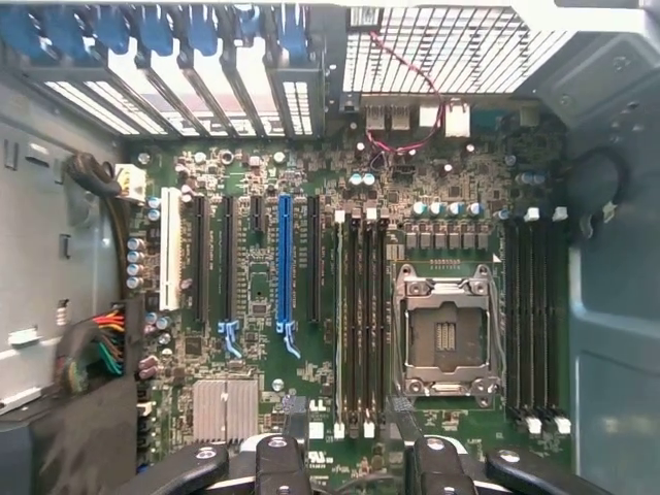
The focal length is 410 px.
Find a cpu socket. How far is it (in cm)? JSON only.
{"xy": [446, 317], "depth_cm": 29.3}
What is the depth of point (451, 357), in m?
0.293
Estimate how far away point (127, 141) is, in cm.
29.7
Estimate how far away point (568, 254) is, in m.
0.299
